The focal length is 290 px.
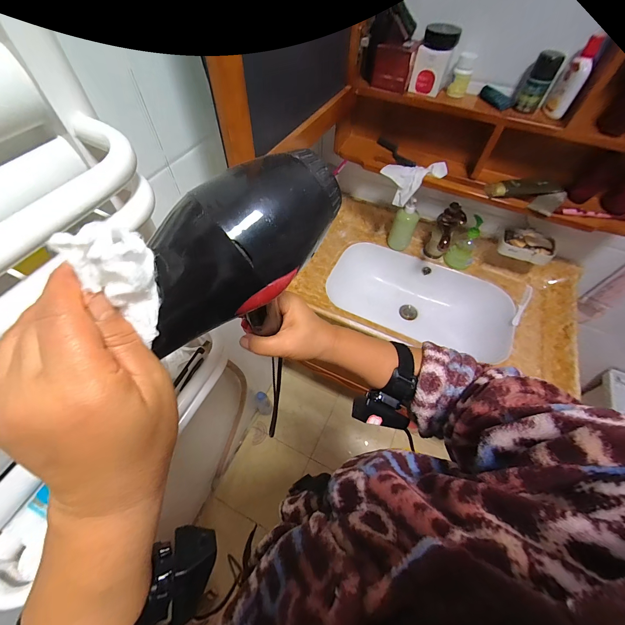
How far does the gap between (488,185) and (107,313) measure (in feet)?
2.802

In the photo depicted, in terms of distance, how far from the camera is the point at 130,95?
37.4 centimetres

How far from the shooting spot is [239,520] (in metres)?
1.136

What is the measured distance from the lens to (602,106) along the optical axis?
2.113 feet

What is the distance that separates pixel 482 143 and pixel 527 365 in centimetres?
57.3

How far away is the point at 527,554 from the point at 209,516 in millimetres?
1262

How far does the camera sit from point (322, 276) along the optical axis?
0.945m

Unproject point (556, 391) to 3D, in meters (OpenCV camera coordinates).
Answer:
(0.236, 0.076, 0.283)

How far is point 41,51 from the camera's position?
225mm

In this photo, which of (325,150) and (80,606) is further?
(325,150)

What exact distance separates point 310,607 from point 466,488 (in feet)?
0.433

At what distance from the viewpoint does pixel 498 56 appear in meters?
0.692

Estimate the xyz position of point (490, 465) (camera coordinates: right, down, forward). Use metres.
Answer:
(0.142, 0.121, 0.232)

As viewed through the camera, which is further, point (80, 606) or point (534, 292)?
point (534, 292)

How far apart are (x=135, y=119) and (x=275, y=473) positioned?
4.460 ft

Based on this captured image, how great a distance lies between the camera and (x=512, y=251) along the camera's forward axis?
848 millimetres

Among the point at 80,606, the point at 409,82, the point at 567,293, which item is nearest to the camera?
the point at 80,606

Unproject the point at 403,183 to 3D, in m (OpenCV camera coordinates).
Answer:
(0.244, -0.345, 0.781)

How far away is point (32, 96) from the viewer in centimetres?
23.7

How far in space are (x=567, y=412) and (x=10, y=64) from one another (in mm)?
482

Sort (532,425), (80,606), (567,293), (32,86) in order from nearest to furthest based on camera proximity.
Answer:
(80,606), (532,425), (32,86), (567,293)

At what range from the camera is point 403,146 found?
0.930m

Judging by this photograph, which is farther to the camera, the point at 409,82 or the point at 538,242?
the point at 538,242
